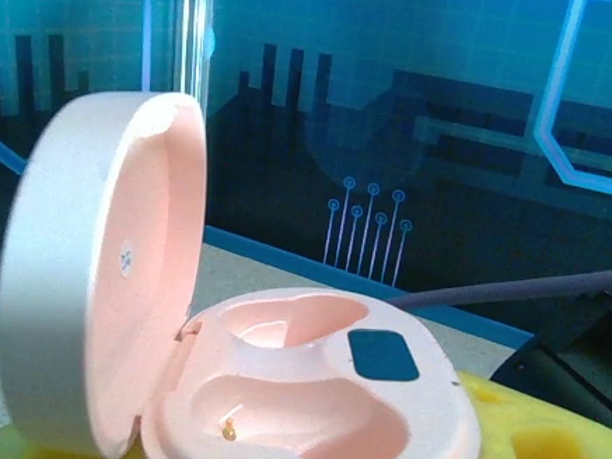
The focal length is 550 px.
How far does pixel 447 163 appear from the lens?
2.301 ft

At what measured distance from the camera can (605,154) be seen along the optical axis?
61.8 centimetres

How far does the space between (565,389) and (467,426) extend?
0.13m

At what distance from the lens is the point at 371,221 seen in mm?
776

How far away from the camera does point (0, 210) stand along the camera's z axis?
2.013ft

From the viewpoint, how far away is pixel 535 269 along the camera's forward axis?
0.69 meters

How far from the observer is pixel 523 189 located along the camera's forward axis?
67.1 centimetres

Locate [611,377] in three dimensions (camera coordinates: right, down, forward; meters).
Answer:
(0.097, 0.047, 0.174)

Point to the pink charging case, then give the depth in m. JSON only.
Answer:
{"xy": [317, 420], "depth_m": 0.074}

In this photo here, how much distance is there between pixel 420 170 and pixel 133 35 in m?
0.42

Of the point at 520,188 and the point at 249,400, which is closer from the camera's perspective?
the point at 249,400

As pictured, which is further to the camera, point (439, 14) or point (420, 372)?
point (439, 14)

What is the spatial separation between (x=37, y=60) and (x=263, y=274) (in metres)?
0.39

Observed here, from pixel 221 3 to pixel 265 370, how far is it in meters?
0.78

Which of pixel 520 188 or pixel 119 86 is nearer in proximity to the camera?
pixel 520 188

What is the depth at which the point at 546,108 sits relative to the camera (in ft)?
2.07

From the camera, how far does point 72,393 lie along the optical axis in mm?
58

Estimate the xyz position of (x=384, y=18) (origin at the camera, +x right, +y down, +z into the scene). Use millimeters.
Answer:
(99, -267, 678)
